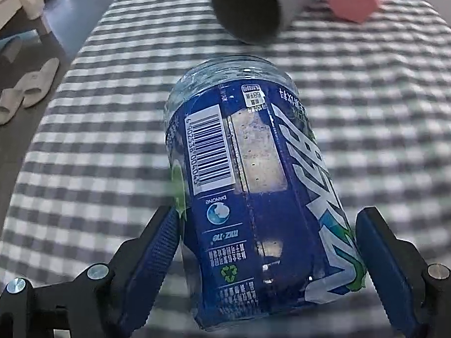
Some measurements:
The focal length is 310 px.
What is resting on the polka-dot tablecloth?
The cloth is checked, not polka-dot; a bottle is on it.
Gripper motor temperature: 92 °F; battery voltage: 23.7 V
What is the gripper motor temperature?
92 °F
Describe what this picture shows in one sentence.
A bottle with a blue label sits between two dark gripper fingers over a gingham cloth, with a grey cup-like object and a pink object behind it.
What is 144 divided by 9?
144 divided by 9 is 16.
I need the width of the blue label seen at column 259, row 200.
2.2 inches.
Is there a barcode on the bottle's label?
Yes, a barcode is printed on the label.
